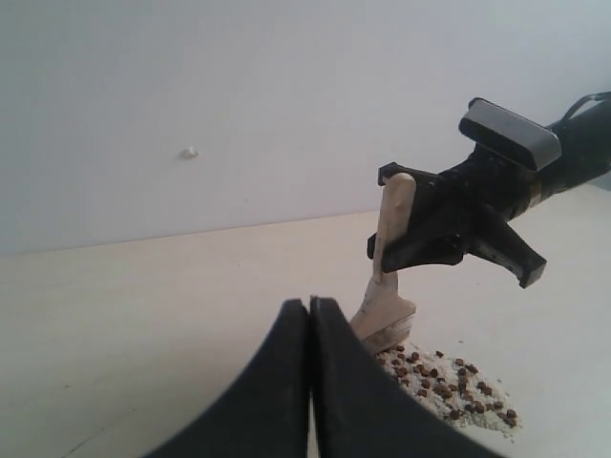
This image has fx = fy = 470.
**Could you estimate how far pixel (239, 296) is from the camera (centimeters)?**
Pixel (239, 296) sits about 55.6 cm away.

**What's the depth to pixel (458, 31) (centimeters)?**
Depth: 74.7 cm.

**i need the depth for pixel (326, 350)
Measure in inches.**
Depth: 3.5 in.

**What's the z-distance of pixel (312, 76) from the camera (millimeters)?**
690 mm or so.

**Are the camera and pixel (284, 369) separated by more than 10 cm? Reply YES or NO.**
NO

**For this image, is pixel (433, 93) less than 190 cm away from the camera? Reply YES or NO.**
YES

